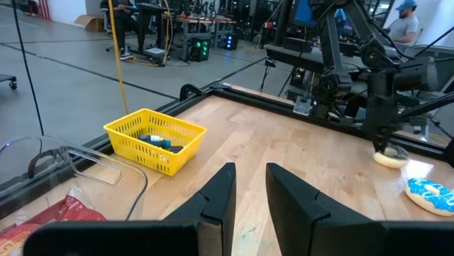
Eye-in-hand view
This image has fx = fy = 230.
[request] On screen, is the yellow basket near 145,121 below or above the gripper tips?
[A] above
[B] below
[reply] A
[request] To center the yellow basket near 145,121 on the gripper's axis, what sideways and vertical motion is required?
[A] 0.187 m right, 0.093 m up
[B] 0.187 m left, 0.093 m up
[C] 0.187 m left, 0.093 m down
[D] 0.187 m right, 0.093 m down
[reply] C
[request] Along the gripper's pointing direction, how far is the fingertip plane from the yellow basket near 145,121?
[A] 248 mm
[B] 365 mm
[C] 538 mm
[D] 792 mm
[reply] B
